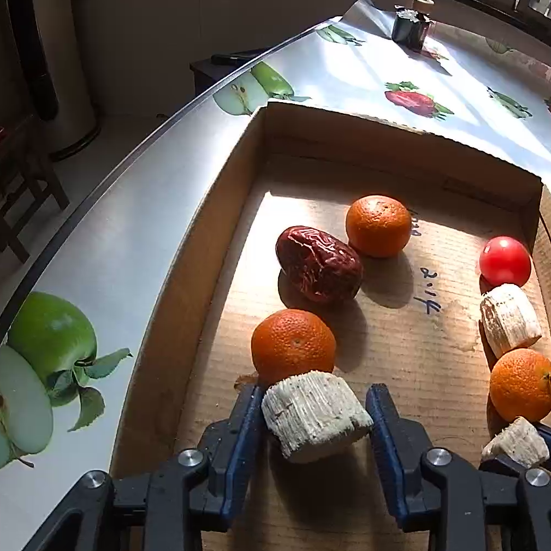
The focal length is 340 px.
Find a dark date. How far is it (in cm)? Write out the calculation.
Pixel: (318, 261)
Endpoints: (277, 241), (357, 290)
Size in pixels = √((357 - 277)² + (290 - 241)²) = 94 px
True size ≈ 4.1 cm
Depth = focal length · true size / size in pixels = 340 · 4.1 / 94 = 14.8 cm
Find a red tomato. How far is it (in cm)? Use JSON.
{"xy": [506, 261], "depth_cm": 15.5}
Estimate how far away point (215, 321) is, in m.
0.14
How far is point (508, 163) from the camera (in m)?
0.19
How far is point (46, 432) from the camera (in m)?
0.10
